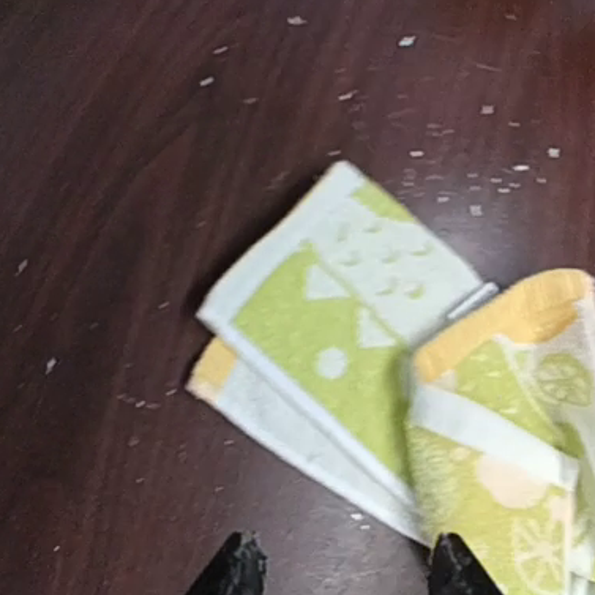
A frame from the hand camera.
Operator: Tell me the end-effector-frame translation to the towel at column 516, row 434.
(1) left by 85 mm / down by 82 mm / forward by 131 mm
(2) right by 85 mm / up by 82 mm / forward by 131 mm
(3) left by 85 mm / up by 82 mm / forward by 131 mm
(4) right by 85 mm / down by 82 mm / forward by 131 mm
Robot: 4
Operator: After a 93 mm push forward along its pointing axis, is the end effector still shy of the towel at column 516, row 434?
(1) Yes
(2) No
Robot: 1
